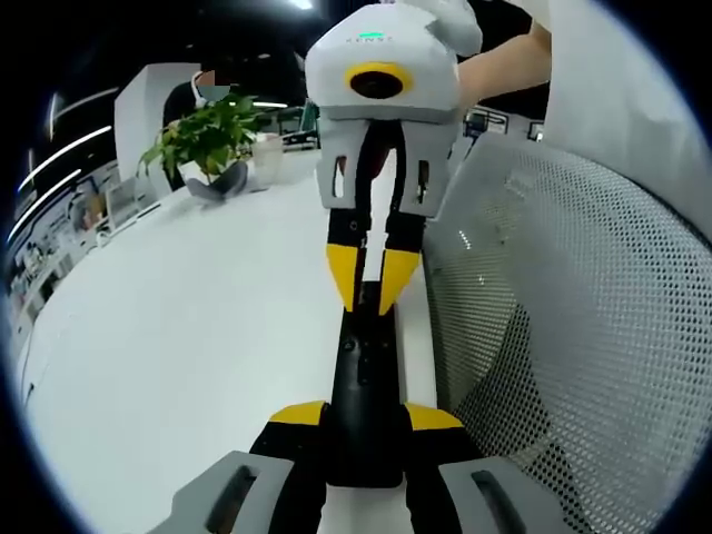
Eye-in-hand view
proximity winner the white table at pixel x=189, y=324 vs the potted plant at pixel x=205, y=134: The white table
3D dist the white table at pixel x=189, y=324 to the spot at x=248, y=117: 58 centimetres
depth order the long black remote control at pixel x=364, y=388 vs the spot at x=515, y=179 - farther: The spot at x=515, y=179
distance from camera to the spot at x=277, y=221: 34 centimetres
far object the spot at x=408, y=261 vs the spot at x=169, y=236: The spot at x=169, y=236
